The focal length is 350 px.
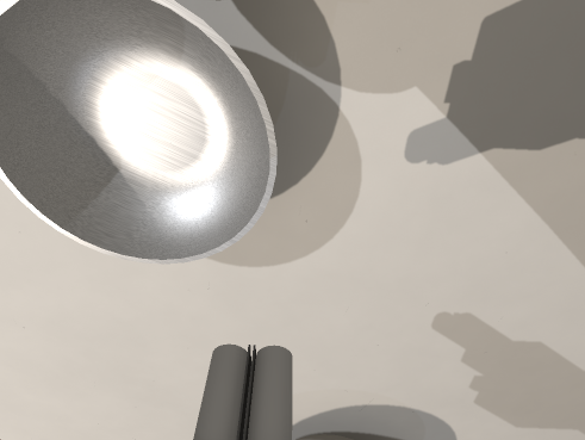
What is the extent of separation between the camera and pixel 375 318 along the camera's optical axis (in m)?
0.261

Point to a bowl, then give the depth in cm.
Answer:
(125, 123), 17.5 cm

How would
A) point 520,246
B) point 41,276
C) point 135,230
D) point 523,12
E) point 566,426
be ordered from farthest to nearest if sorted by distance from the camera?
point 566,426, point 41,276, point 520,246, point 135,230, point 523,12

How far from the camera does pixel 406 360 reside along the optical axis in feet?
0.951

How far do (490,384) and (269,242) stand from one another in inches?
9.46

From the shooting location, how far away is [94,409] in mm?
348

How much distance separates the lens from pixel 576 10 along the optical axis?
14.7 centimetres

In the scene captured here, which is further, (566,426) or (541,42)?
(566,426)

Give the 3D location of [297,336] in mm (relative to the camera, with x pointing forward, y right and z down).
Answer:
(275, 4, 91)

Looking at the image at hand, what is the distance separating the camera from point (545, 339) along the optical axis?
270mm

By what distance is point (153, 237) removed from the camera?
19.1 cm

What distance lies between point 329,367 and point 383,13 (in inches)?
10.19

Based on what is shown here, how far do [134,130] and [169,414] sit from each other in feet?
0.972

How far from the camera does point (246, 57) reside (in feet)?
0.526

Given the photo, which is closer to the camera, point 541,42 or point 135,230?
point 541,42

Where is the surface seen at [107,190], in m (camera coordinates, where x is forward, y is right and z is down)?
(0.189, -0.099, -0.016)

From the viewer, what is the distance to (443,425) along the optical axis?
1.146ft

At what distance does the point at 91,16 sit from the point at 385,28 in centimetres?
12.0
